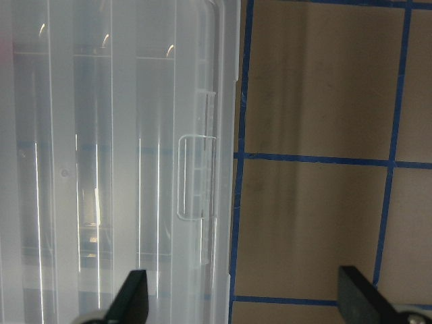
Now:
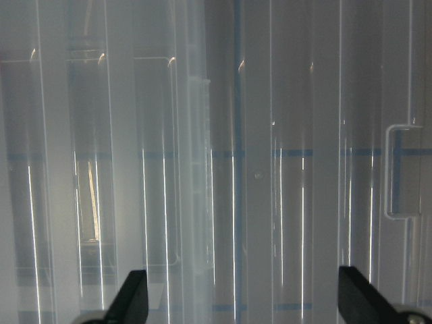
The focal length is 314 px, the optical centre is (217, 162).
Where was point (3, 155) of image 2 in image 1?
[13, 143]
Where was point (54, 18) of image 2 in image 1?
[64, 16]
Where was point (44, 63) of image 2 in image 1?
[53, 58]
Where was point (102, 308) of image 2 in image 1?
[98, 289]
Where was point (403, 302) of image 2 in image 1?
hidden
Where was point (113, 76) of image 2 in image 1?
[117, 74]
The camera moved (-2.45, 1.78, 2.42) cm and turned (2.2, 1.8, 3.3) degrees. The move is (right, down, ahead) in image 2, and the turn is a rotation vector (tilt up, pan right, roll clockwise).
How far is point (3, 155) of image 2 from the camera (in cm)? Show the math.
Match in image 1: (13, 143)
Lens distortion: small
Without the rotation = (13, 143) rotated by (-2.2, -1.8, -3.3) degrees = (-2, 167)
Disparity in y = 167 − 155 = 12 px
Pixels from centre = 167 − 162 = 5 px
Depth = (focal length × move down − pixels from centre × move ahead) ÷ disparity = (314 × 1.78 − 5 × 2.42) ÷ 12 = (558.92 − 12.1) ÷ 12 = 546.82 ÷ 12 = 45.6 cm
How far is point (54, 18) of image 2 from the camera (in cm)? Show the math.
Match in image 1: (64, 16)
Lens distortion: small
Without the rotation = (64, 16) rotated by (-2.2, -1.8, -3.3) degrees = (46, 37)
Disparity in y = 37 − 18 = 19 px
Pixels from centre = 37 − 162 = -125 px
Depth = (focal length × move down − pixels from centre × move ahead) ÷ disparity = (314 × 1.78 − (-125) × 2.42) ÷ 19 = (558.92 − (-302.5)) ÷ 19 = 861.42 ÷ 19 = 45.3 cm
